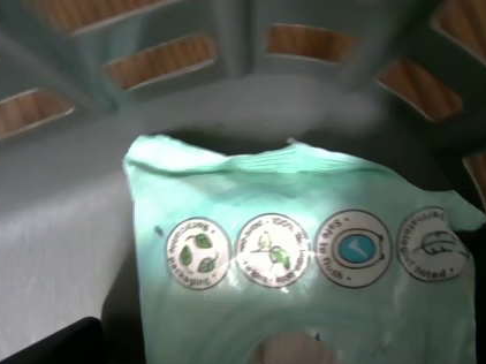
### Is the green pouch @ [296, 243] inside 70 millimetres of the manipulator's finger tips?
yes

